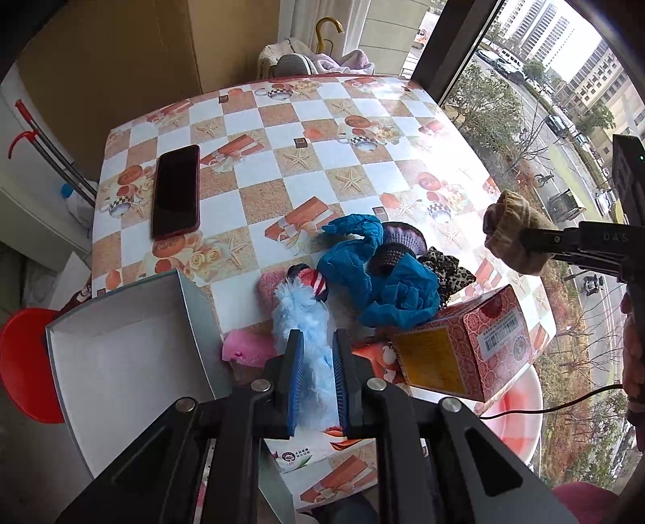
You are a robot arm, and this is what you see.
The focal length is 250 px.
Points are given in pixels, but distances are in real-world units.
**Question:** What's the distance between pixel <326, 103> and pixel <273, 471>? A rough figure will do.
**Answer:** 23 inches

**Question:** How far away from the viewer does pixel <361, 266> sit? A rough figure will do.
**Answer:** 10 inches

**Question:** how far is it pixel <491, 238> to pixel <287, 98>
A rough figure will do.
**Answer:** 17 inches

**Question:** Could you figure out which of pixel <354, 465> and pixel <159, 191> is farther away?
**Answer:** Pixel <159, 191>

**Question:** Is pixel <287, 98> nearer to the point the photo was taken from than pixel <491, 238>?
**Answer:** No

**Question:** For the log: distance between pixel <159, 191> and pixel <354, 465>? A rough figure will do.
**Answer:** 18 inches

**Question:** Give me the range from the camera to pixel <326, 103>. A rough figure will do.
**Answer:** 16 inches

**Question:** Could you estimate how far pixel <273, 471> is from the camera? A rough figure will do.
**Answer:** 8 inches

